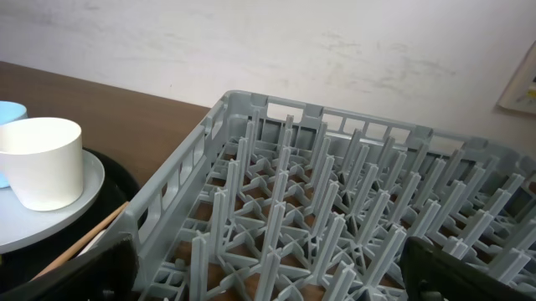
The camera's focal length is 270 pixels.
Check whether the cup at [42, 165] lies right of the TCP. (yes/no) -> No
Determine the axial distance between the fingertips and the cup at [42, 165]. Measure in cm. -> 15.2 cm
Range to the plate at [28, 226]? Measure in cm. -> 27.9 cm
How far do I need to slide sideways to line up with the plate? Measure in cm. -> Left: 24.6 cm
